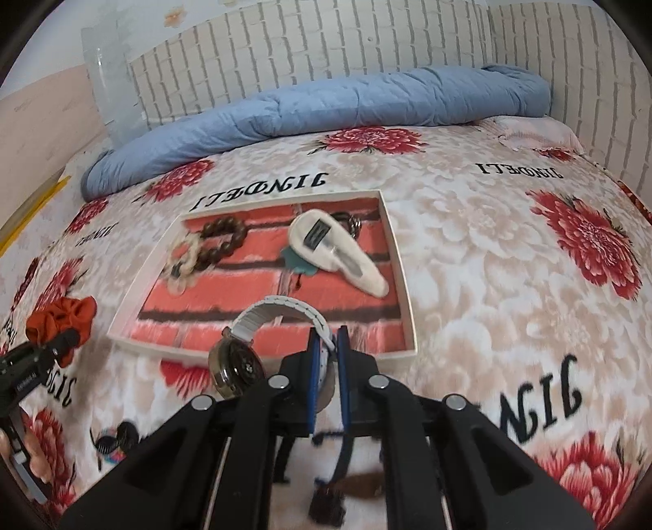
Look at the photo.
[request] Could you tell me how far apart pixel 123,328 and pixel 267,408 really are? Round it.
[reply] 11 inches.
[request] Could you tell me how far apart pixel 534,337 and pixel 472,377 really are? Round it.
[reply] 3 inches.
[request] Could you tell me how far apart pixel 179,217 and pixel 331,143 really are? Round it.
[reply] 17 inches.
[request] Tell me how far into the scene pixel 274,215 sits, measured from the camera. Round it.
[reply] 14 inches.
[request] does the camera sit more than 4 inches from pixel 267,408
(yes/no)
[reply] No.
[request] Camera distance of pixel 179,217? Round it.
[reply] 14 inches.
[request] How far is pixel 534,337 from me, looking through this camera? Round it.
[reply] 7 inches.
